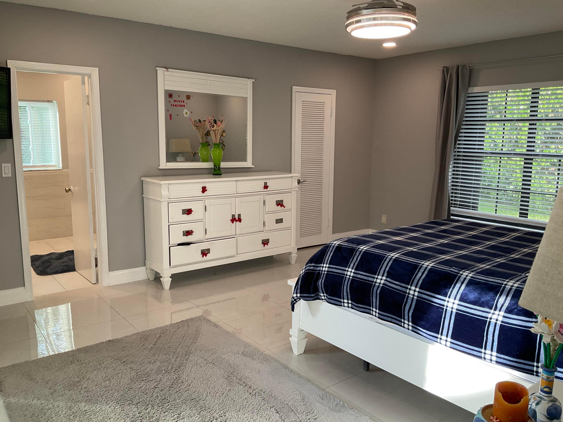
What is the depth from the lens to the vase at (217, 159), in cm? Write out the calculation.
Edges: (217, 142), (217, 175)
Actual size parallel to the image plane ≈ 35.5 cm
Apparent size = 175 − 142 = 33 px
Focal length ≈ 470 px
Distance from the camera = focal length × actual size / apparent size = 470 × 35.5 / 33 = 505.6 cm
